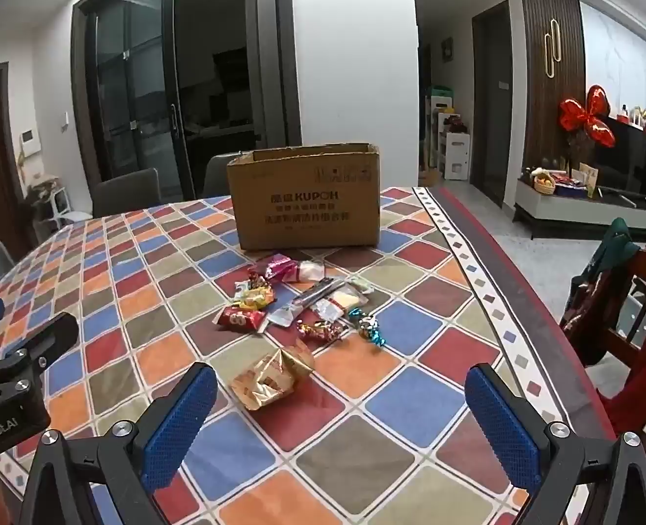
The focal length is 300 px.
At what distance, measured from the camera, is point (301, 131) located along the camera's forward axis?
56.20 inches

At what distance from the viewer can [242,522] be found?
0.495 ft

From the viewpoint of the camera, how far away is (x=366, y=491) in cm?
17.0

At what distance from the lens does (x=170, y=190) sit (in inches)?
69.14

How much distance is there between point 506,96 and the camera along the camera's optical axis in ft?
7.106

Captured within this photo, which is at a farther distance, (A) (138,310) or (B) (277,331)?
(A) (138,310)

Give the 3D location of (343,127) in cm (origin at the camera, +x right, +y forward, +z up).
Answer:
(9.4, 140.3, 67.4)

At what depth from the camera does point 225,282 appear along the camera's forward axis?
43.2cm

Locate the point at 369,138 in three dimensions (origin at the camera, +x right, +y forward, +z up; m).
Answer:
(0.226, 1.420, 0.626)

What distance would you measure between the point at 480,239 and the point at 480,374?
0.447m

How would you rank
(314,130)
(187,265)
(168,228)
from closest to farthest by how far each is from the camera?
1. (187,265)
2. (168,228)
3. (314,130)

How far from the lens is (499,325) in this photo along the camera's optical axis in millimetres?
299

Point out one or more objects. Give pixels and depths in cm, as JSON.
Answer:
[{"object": "worktop", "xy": [386, 427], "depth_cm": 21.7}, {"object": "cardboard box", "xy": [305, 199], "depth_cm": 44.8}]

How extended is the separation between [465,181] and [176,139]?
3181 millimetres

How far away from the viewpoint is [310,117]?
4.552ft

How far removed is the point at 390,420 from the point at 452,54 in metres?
4.409

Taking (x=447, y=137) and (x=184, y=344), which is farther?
(x=447, y=137)

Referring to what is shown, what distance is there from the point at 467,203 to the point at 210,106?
2.411 metres
